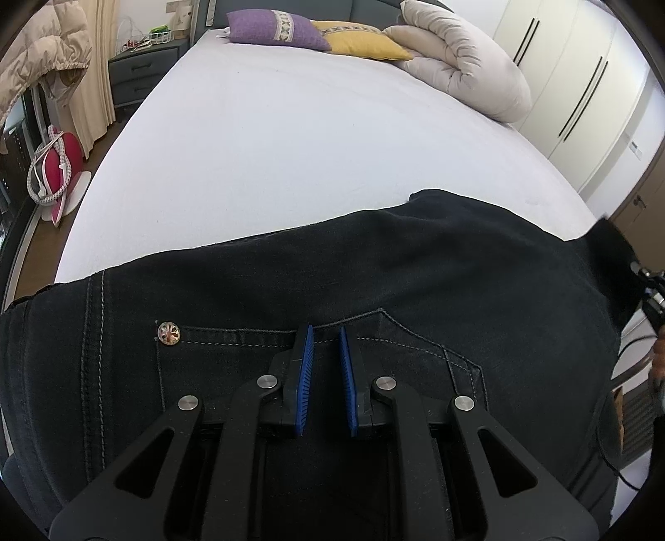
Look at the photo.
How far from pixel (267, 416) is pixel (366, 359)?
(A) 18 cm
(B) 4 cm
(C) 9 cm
B
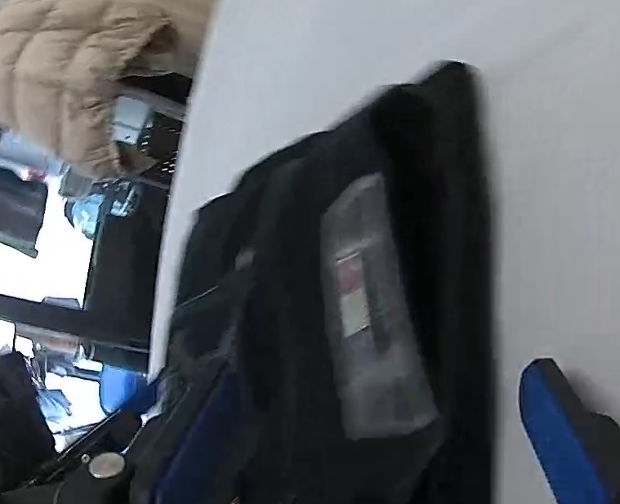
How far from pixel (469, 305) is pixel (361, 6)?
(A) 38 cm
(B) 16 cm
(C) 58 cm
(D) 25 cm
D
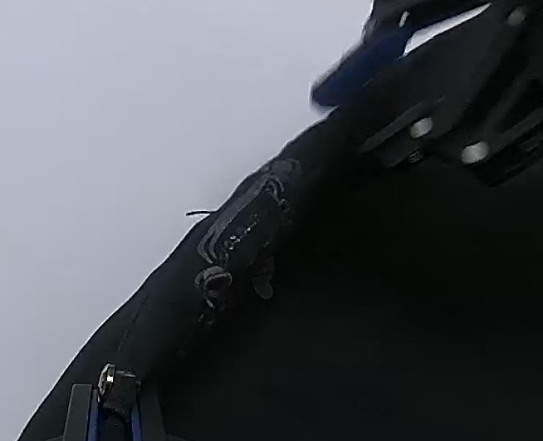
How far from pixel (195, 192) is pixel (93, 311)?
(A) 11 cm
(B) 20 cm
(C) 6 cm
A
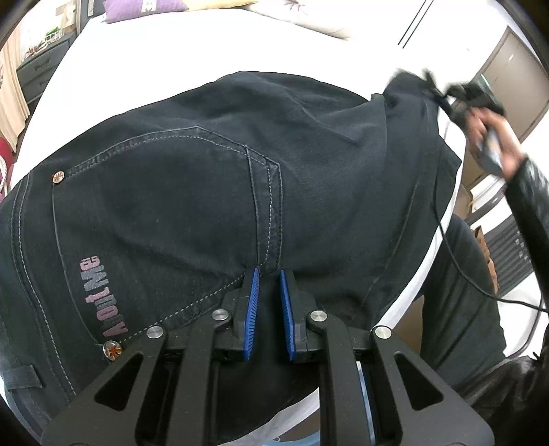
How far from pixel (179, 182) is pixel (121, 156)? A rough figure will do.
4 cm
